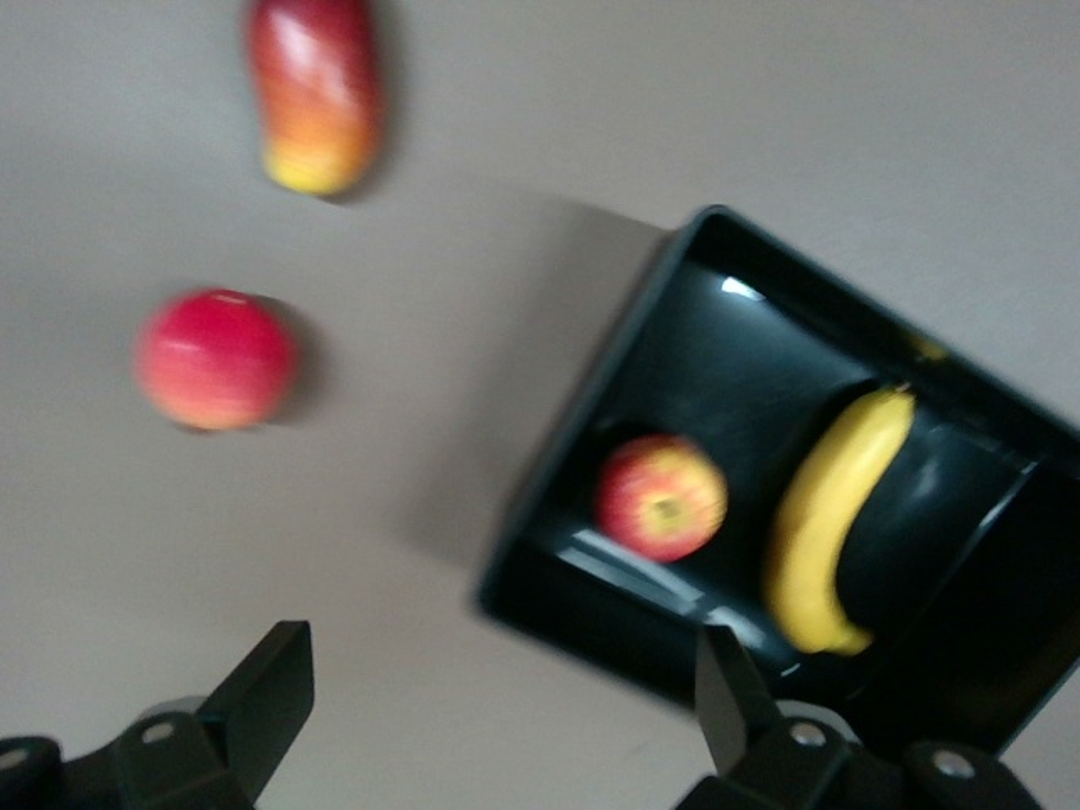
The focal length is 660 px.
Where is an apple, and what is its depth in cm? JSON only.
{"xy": [658, 496], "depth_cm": 36.9}
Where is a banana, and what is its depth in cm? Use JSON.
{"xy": [831, 515], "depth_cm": 40.1}
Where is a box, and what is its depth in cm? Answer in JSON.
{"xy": [650, 610], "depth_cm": 46.7}
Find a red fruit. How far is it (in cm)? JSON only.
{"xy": [216, 358], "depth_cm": 34.3}
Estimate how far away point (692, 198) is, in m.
0.392
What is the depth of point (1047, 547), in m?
0.409
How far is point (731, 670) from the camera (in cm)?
12.8
